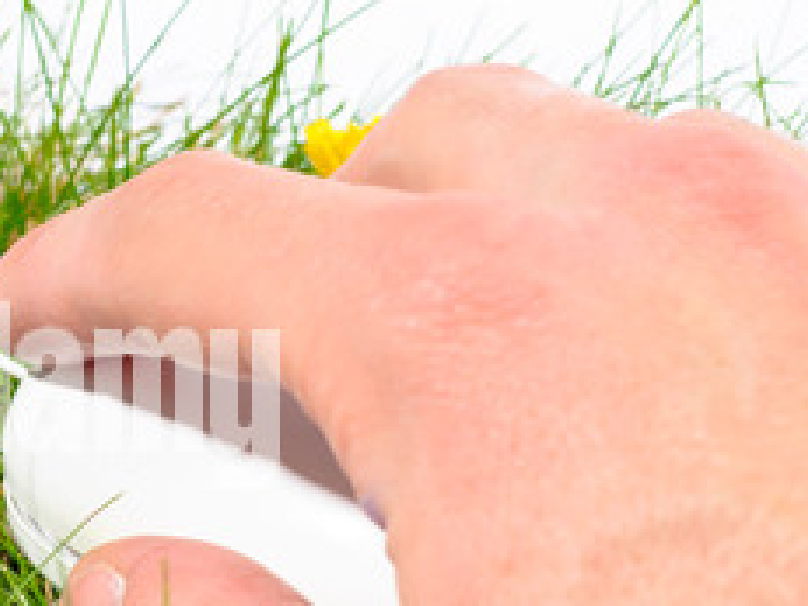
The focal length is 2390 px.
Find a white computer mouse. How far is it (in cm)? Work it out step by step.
Position in the image: (197, 485)
Edge pixels: (8, 411), (393, 569)
Size in the image = √((393 − 8)² + (569 − 411)²) = 416 px
True size ≈ 6.7 cm
Distance = focal length × true size ÷ size in the image = 2390 × 6.7 ÷ 416 = 38.5 cm
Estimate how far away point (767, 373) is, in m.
0.32
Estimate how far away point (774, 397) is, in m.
0.32
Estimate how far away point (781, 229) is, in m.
0.34
